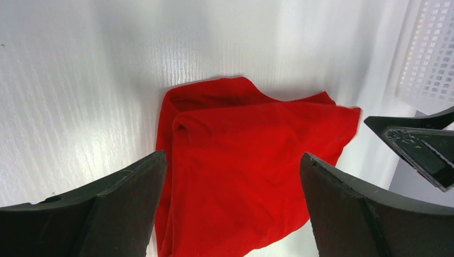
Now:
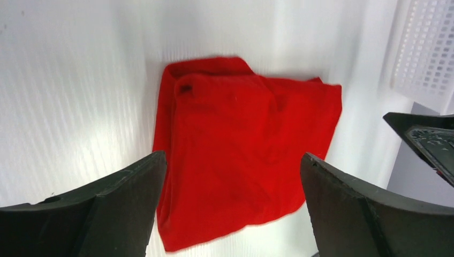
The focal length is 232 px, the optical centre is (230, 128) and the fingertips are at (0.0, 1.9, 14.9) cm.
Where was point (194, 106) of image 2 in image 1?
[193, 140]
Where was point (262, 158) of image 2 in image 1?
[267, 181]
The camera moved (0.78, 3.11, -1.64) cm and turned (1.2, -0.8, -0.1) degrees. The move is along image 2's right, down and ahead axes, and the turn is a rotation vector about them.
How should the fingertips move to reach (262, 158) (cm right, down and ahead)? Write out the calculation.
Same point in image 1: (267, 181)
Lens distortion: small
With the camera's turn undone = (267, 181) rotated by (-1.2, 0.8, 0.1) degrees = (270, 186)
Shift in y = 186 - 158 = 28 px
Pixels from centre = 186 - 128 = 58 px
Depth = (focal length × move down - pixels from centre × move ahead) / shift = (232 × 3.11 - 58 × (-1.64)) / 28 = (721.52 - (-95.12)) / 28 = 816.64 / 28 = 29.2 cm
Right of the camera = (x - centre x) × depth / focal length = (262 - 230) × 29.2 / 232 = 4.0 cm
Down from the camera = (y - centre y) × depth / focal length = (158 - 128) × 29.2 / 232 = 3.8 cm
From the fingertips = (right, down, depth) - fingertips = (4.0, 3.8, 29.2) - (0.0, 1.9, 14.9) = (4.0, 1.9, 14.3) cm
Between the fingers? no
